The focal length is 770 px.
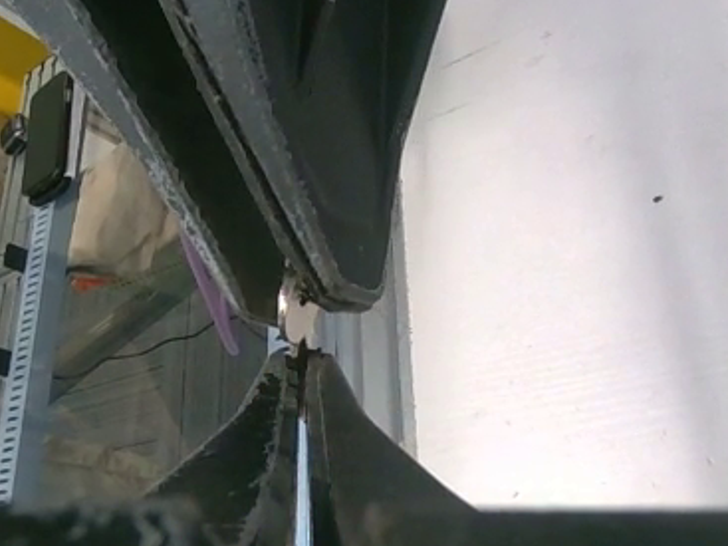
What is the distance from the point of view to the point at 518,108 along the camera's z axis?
53.1 centimetres

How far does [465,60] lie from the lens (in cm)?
57.3

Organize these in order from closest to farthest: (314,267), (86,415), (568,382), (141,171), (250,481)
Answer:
(250,481) → (314,267) → (568,382) → (86,415) → (141,171)

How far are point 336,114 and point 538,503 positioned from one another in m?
0.35

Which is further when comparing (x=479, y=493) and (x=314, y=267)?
(x=479, y=493)

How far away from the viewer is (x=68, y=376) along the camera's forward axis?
0.88 m

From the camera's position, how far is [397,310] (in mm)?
535

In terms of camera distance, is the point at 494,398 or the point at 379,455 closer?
the point at 379,455

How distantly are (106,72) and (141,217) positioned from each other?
94.9 centimetres

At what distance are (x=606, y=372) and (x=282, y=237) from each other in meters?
0.35

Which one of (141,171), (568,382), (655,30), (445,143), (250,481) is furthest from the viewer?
(141,171)

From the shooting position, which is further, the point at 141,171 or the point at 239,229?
the point at 141,171

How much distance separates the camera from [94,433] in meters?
0.85

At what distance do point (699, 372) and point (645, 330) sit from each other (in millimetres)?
36

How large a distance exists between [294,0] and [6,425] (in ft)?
2.52

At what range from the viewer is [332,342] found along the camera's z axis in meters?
0.56

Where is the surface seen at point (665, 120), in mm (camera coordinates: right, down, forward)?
(177, -90, 467)

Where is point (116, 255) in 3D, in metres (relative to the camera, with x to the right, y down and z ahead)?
(-0.341, -0.025, 1.041)

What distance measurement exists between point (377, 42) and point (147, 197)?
950mm

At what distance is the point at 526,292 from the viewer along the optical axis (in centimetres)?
48.2

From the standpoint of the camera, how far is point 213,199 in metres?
0.13

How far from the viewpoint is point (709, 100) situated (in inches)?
17.96

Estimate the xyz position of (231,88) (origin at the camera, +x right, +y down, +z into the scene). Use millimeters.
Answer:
(-21, -29, 120)
